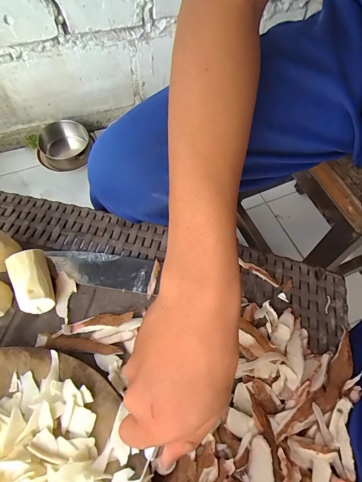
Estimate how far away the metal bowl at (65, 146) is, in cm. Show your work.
Edges: (37, 143), (93, 143)
Real size ≈ 17.1 cm
Size in pixels = 93 − 37 = 56 px
Focal length ≈ 300 px
Distance = focal length × real size / size in pixels = 300 × 17.1 / 56 = 91.6 cm
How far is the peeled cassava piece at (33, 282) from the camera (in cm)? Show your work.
Edges: (23, 250), (39, 314)
Real size ≈ 6.4 cm
Size in pixels = √((39 − 23)² + (314 − 250)²) = 66 px
Distance = focal length × real size / size in pixels = 300 × 6.4 / 66 = 29.1 cm
